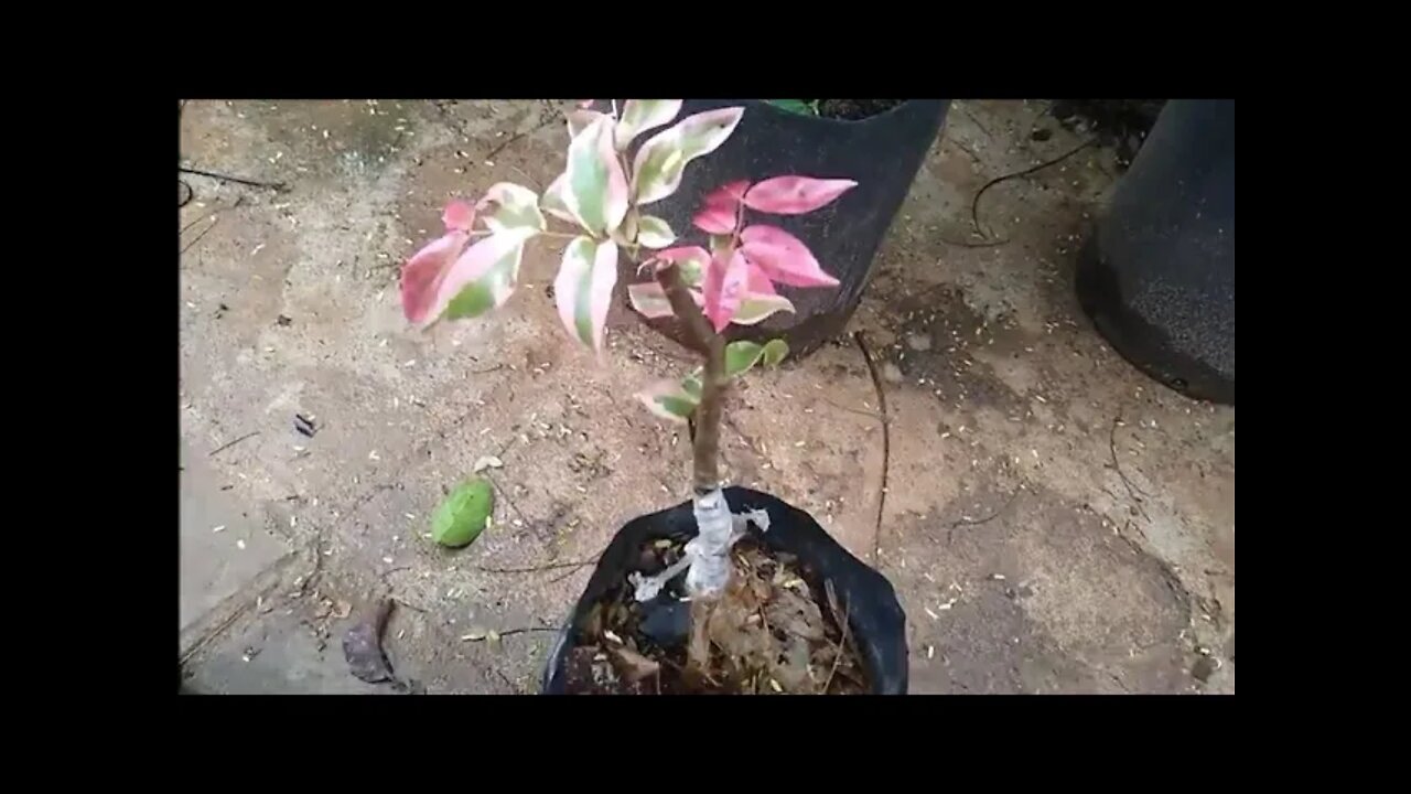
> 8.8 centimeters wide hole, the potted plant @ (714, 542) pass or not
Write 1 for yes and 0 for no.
0
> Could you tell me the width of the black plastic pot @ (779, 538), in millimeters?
The black plastic pot @ (779, 538) is approximately 123 millimeters in width.
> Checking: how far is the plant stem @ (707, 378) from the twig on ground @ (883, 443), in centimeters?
The segment joining the plant stem @ (707, 378) and the twig on ground @ (883, 443) has a length of 33.3 centimeters.
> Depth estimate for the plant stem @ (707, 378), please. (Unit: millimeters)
The depth of the plant stem @ (707, 378) is 621 millimeters.
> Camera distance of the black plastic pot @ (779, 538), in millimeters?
The black plastic pot @ (779, 538) has a depth from the camera of 730 millimeters.
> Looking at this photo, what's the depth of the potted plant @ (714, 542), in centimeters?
The potted plant @ (714, 542) is at a depth of 67.2 centimeters.
